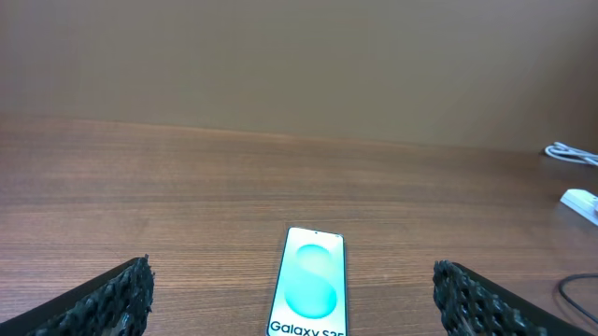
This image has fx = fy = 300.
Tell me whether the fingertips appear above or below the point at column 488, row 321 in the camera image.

above

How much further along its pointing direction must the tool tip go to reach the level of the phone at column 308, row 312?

0.120 meters

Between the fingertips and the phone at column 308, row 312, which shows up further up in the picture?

the fingertips

